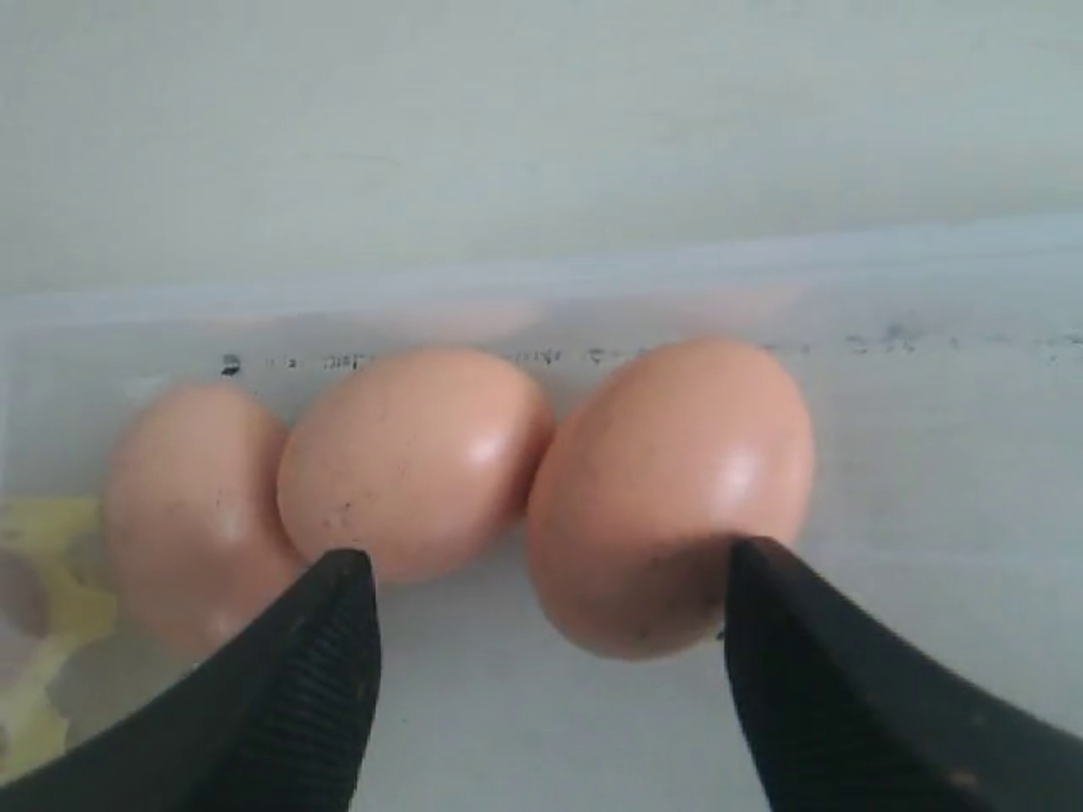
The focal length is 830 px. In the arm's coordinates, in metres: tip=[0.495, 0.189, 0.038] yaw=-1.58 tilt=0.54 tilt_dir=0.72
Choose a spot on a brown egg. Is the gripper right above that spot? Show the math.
Brown egg: pixel (689, 455)
Where the gripper would land: (574, 590)
Gap right in the picture ≈ 0.018 m
Gap up in the picture ≈ 0.021 m
Picture right, in the arm's axes = (cos(yaw), sin(yaw)) = (cos(-1.58), sin(-1.58)) = (-0.009, -1.000)
Picture up, in the arm's axes = (-sin(yaw), cos(yaw)) = (1.000, -0.009)
Move = gap right × picture right + gap up × picture up = 0.018 × (-0.009, -1.000) + 0.021 × (1.000, -0.009) = (0.021, -0.018) m
New position = tip + move = (0.495, 0.189) + (0.021, -0.018) = (0.516, 0.171) m
Distance to move = √(0.021² + (-0.018)²) = 0.028 m
Lined up (within 0.02 m)? 0.028 ≥ 0.02, so no
